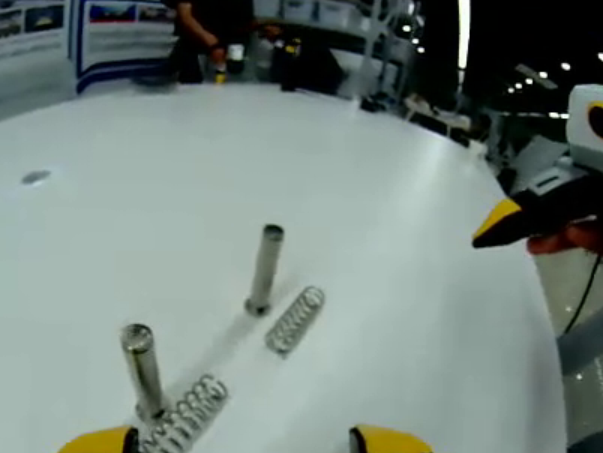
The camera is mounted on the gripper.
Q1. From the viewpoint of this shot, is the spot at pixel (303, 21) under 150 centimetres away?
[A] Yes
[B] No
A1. B

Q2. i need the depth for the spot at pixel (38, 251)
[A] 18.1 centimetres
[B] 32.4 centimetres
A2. A

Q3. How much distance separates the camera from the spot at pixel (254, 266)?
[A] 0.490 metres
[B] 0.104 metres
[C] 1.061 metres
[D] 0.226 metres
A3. D

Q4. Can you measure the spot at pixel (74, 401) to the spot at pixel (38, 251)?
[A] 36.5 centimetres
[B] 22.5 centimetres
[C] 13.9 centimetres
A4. C

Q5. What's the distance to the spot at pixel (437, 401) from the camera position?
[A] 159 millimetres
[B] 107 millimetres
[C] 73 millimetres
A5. A

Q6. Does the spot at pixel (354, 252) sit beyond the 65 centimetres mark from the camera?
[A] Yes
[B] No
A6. B

